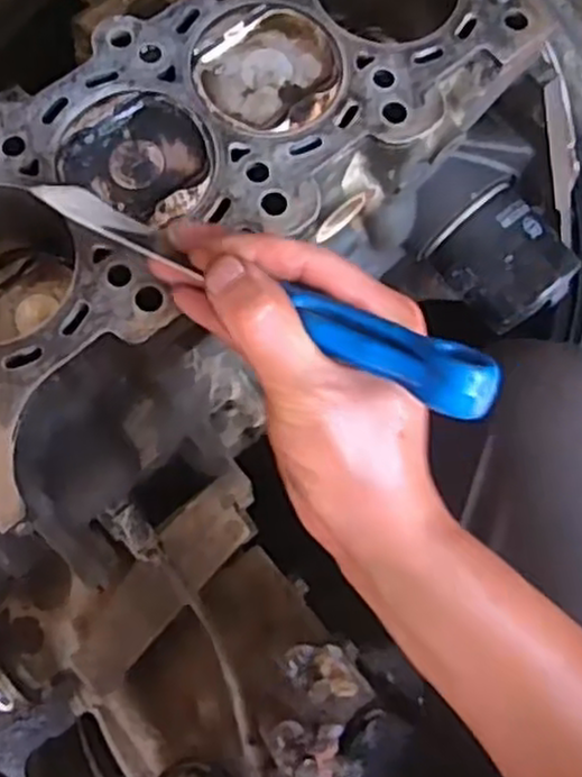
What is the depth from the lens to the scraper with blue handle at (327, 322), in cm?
31.6
